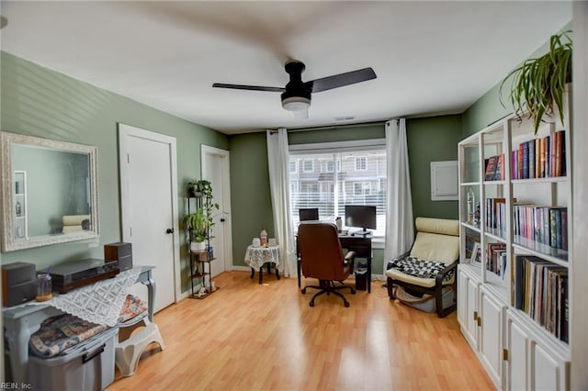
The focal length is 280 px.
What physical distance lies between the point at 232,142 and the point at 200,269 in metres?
2.18

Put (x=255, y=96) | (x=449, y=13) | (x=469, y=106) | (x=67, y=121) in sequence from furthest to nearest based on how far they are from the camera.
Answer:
(x=469, y=106) > (x=255, y=96) > (x=67, y=121) > (x=449, y=13)

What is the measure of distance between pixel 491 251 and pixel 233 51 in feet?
8.46

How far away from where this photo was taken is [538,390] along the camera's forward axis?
1.46 metres

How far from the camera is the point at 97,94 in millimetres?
2578

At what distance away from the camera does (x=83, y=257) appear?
7.92 feet

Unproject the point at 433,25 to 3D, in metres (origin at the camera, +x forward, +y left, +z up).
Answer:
(1.76, -0.88, 1.08)

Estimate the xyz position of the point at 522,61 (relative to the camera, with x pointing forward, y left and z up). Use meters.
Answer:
(2.22, -1.84, 1.08)

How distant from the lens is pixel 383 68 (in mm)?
2352

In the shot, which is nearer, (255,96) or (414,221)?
(255,96)

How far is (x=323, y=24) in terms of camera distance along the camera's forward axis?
172cm

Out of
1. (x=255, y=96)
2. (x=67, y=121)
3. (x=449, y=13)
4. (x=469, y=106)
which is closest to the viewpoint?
(x=449, y=13)

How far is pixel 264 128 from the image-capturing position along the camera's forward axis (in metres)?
4.41

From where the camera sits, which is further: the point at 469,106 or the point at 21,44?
the point at 469,106

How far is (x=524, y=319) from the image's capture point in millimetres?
1626

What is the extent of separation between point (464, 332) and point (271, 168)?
3.19 meters

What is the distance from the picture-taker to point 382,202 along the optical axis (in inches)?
165

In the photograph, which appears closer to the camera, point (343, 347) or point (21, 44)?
point (21, 44)

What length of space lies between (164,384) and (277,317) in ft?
4.14

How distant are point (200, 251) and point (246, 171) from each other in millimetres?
1667

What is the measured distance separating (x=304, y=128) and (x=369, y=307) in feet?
9.07

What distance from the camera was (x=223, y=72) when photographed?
7.65 ft

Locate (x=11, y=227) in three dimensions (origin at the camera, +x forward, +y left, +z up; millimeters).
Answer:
(1923, 1965, -220)
